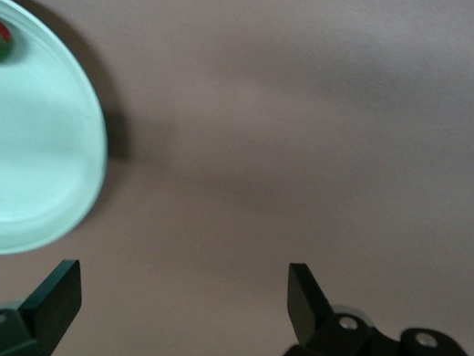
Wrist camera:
(1) what in-plane offset gets the end effector aligned with the plate at (x=49, y=191) in the wrist cam view
Don't use digits.
Solution: Left by eleven centimetres, up by two centimetres.
(2) Question for the scene: gripper goes 20 centimetres ahead in its facing direction — is the plate at (x=49, y=191) still beyond it? (Y/N)
Solution: N.
